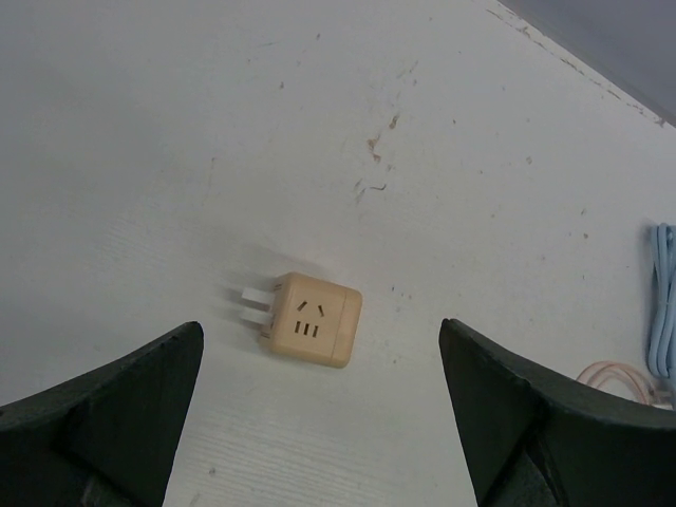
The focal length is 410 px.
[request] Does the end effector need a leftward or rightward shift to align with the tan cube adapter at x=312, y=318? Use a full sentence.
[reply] To reach the tan cube adapter at x=312, y=318, the hand has to go left.
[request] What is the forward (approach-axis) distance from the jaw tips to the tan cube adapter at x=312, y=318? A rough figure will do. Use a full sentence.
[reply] Only counting the approach direction, the tan cube adapter at x=312, y=318 is forward of the fingertip plane by 3 inches.
